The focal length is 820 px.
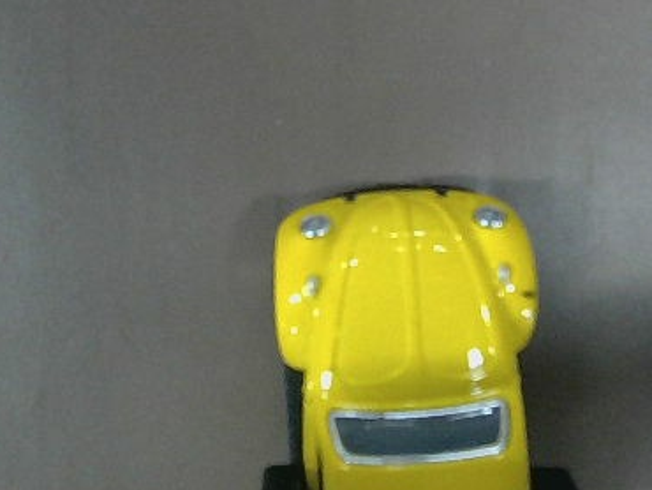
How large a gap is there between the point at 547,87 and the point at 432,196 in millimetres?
37

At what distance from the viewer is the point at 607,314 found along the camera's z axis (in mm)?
169

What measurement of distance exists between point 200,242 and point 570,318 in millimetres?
78

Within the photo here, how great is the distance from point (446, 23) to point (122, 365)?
0.096 metres

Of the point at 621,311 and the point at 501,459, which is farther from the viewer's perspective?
the point at 621,311

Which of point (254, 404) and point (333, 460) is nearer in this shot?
point (333, 460)

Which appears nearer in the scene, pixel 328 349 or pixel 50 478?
pixel 328 349

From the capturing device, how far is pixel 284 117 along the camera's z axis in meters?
0.163

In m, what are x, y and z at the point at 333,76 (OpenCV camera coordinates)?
(0.002, -0.034, 0.162)

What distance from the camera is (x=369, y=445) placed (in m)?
0.134

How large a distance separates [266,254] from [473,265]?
45 millimetres

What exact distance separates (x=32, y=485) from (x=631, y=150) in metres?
0.142

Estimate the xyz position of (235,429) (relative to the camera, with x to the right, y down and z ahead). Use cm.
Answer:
(-1.9, 3.8, 17.3)

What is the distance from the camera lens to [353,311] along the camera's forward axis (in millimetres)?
141

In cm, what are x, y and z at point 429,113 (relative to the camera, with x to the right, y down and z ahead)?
(2.1, -2.7, 16.3)

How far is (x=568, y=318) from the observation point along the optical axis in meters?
0.170

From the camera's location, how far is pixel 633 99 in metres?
0.163

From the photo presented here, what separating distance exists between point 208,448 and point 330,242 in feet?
0.187

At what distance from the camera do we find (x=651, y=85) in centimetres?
16.2

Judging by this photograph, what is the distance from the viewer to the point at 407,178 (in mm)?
165

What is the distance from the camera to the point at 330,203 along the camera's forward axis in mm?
152
